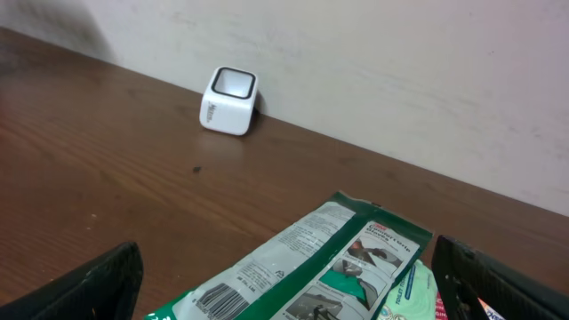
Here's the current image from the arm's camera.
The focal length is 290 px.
What movement along the gripper's own three axes takes its tips to the packet at column 321, row 274?
A) left by 36 mm, up by 140 mm and forward by 129 mm B) right by 36 mm, down by 140 mm and forward by 129 mm C) right by 36 mm, up by 140 mm and forward by 129 mm D) left by 36 mm, down by 140 mm and forward by 129 mm

B

